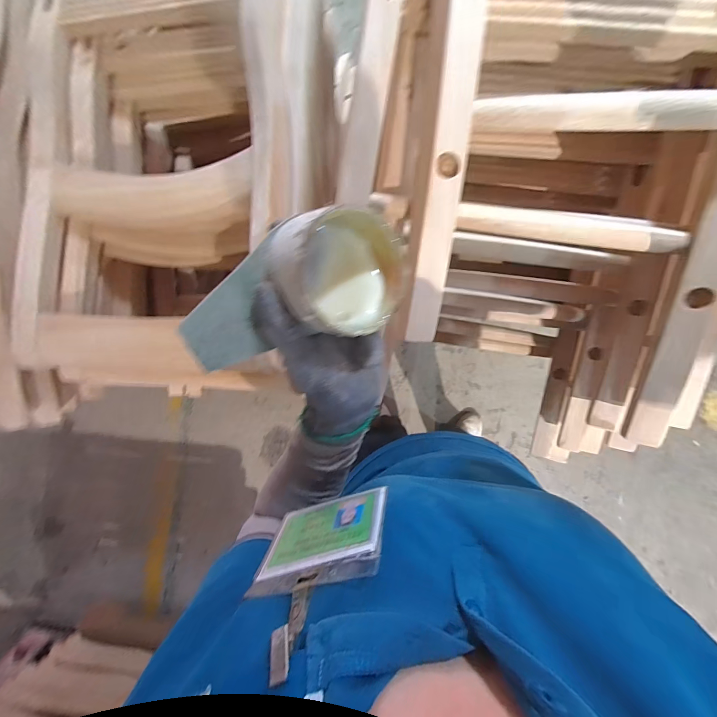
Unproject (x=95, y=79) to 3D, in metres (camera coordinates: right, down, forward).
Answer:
(-0.433, -0.460, 0.563)

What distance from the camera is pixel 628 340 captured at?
15.81 inches

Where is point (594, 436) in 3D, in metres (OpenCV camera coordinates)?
(0.369, 0.122, 0.535)

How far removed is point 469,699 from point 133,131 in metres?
0.92

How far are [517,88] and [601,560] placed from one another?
1.591ft

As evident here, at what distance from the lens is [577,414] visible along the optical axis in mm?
494

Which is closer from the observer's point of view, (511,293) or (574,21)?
(574,21)

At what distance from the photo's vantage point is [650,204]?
1.227 feet

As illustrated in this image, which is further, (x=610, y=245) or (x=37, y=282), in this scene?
(x=37, y=282)

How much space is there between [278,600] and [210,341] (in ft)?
0.56

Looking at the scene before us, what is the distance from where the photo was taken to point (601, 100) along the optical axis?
10.44 inches

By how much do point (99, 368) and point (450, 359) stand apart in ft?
3.56

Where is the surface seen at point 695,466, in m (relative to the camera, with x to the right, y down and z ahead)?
(1.240, 0.398, 1.257)

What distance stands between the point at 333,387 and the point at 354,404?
0.03 metres

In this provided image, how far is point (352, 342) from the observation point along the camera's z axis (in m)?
0.27

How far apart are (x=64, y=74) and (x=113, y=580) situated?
67.05 inches

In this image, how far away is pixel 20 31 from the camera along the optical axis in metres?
0.57

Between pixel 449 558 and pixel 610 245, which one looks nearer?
pixel 449 558

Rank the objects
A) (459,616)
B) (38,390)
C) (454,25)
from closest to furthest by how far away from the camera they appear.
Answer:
(459,616)
(454,25)
(38,390)

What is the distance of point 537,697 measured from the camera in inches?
6.16

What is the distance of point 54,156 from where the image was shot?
538mm

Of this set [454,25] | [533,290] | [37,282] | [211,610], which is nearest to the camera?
[211,610]

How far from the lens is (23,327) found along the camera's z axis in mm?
493
